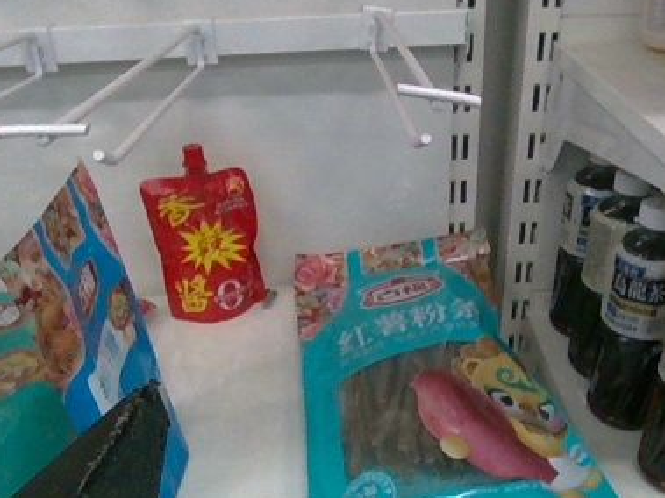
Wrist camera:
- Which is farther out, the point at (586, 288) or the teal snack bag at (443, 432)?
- The point at (586, 288)
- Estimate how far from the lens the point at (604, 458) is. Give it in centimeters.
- ~58.7 centimeters
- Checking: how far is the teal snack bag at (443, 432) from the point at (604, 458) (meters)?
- ~0.192 meters
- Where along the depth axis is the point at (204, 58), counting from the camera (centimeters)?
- ~61.3 centimeters
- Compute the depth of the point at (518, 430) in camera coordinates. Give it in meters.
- ~0.492 meters
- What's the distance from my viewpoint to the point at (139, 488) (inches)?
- ~3.6 inches
